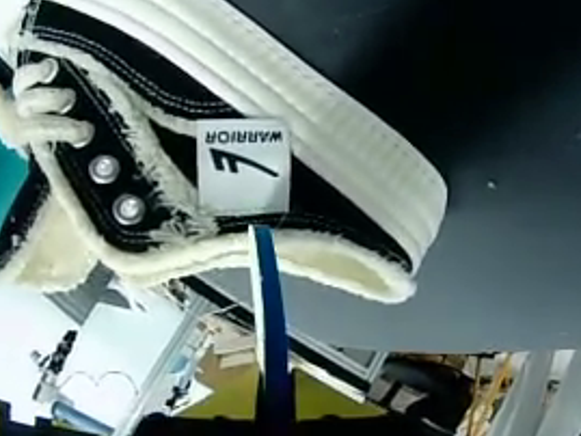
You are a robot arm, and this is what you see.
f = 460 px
If I poke the shoe on its right side, will it slide toward the centre of the photo? No.
Of left or right, which half of the picture contains the shoe? Left.
